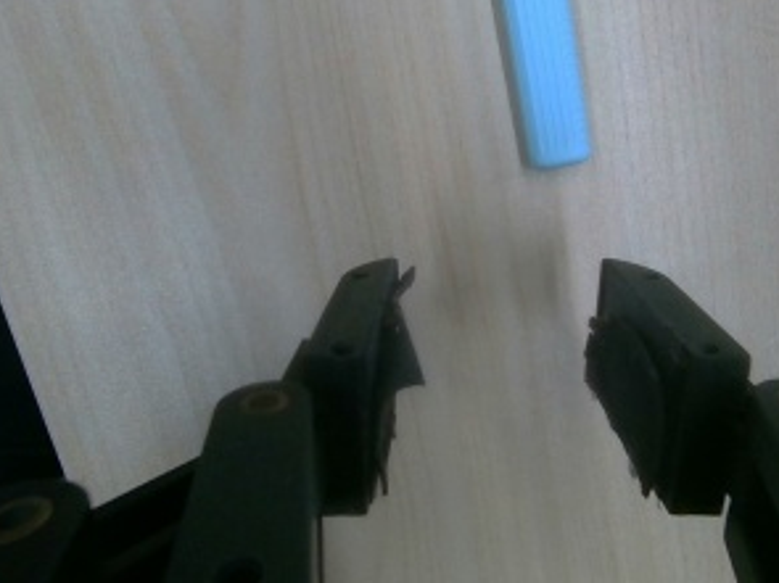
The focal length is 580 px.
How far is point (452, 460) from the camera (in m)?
0.143
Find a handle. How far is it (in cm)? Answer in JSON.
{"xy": [537, 56], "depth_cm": 11.6}
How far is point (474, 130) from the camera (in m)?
0.121
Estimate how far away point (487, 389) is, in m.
0.138
